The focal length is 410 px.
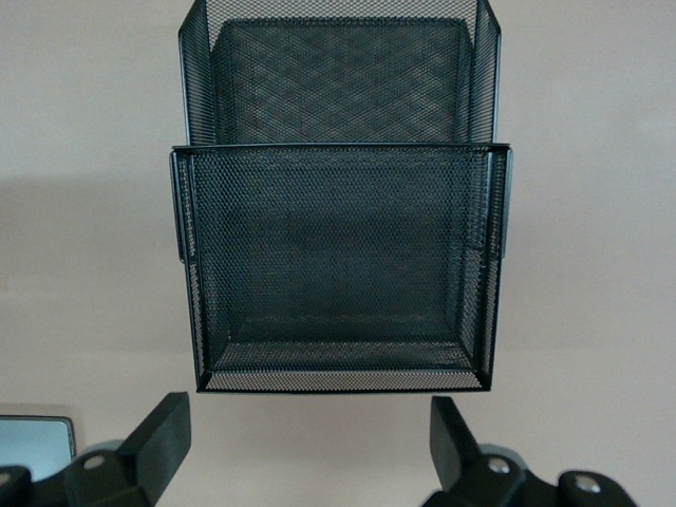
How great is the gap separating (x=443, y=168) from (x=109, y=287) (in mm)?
408

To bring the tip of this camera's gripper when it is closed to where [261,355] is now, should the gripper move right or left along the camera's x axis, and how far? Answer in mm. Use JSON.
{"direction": "left", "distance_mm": 65}

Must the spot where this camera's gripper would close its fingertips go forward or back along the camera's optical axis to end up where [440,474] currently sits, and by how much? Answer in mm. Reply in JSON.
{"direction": "back", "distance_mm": 32}

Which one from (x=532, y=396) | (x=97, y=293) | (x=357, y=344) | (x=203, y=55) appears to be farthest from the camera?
(x=532, y=396)

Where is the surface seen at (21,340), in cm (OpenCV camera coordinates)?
(-38.8, 10.4, 49.2)

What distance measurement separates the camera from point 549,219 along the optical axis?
1.521 ft

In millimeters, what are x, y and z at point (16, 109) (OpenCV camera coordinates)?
(-348, -157, 435)

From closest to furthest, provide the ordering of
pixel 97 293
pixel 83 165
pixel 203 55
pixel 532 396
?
1. pixel 203 55
2. pixel 83 165
3. pixel 97 293
4. pixel 532 396

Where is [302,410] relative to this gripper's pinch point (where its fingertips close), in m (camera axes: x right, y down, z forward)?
(-0.037, 0.136, 0.350)

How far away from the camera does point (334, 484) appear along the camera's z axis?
1.762 ft

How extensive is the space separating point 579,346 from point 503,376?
0.099 m

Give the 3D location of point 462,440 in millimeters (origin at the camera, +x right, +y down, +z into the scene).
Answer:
(35, 53, 117)

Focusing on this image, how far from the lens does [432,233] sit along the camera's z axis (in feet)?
1.518

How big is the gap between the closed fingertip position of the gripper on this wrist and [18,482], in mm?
94

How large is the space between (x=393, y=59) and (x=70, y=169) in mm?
372

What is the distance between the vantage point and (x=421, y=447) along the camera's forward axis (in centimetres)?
52.6

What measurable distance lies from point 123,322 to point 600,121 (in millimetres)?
591

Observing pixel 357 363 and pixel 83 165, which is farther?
pixel 83 165

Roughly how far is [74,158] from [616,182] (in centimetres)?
60.4

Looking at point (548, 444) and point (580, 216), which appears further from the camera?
point (548, 444)

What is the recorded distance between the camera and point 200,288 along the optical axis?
0.341m

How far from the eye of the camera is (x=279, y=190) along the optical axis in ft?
1.485

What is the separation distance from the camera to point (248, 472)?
0.533 m

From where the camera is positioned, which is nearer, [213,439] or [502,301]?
[502,301]

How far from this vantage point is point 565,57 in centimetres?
42.7

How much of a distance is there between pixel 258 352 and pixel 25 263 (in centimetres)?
30.9

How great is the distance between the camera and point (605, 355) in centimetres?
50.0
